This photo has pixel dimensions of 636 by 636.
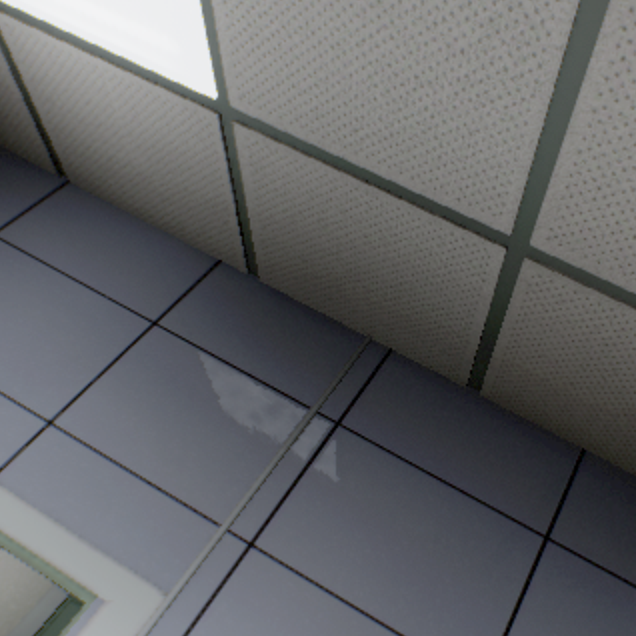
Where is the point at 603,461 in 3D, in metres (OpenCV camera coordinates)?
(1.03, 0.52, 2.14)

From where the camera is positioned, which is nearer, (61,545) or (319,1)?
(319,1)

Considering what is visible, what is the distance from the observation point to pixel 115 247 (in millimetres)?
2832

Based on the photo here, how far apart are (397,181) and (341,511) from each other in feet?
3.51

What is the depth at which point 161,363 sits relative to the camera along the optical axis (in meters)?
2.48

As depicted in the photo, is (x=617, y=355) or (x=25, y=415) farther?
(x=25, y=415)

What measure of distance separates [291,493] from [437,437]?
0.53m

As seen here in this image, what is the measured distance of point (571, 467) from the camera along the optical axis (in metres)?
2.14

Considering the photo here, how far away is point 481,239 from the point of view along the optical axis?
177cm

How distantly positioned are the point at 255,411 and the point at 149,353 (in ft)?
1.53

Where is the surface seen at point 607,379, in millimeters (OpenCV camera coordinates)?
(898, 191, 1847)

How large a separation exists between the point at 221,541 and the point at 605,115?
5.41 ft

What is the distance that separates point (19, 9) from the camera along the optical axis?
2.37 meters

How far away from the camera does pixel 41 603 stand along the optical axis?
5107 mm

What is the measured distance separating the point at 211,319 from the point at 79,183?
0.94m

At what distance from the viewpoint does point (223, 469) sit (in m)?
2.22

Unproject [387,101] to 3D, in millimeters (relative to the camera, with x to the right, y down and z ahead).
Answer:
(187, -553, 1639)

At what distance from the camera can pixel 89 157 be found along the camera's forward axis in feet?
9.18

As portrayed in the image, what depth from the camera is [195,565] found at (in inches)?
79.8

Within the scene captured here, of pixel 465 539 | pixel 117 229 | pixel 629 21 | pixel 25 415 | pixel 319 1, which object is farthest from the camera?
pixel 117 229

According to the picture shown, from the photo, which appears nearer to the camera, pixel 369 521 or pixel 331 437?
pixel 369 521

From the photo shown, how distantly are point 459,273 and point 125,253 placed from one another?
148cm

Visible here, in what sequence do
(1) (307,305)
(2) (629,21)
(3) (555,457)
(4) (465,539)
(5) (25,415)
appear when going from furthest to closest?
1. (1) (307,305)
2. (5) (25,415)
3. (3) (555,457)
4. (4) (465,539)
5. (2) (629,21)
